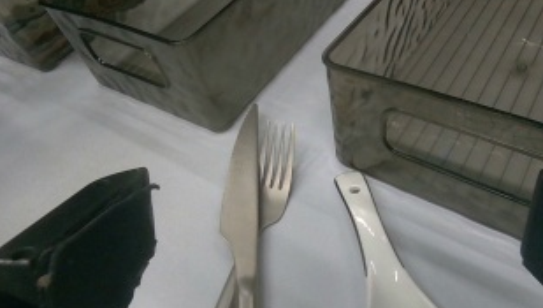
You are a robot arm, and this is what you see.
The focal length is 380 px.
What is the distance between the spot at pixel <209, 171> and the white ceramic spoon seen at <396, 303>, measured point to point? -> 141 millimeters
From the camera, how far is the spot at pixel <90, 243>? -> 67 millimeters
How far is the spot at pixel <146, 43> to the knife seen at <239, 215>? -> 116 millimeters
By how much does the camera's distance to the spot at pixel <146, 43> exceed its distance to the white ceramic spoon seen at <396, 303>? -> 66 millimeters
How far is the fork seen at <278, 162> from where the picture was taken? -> 245 millimeters
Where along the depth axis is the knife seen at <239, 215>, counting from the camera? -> 214 millimeters
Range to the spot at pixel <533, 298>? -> 164 millimeters
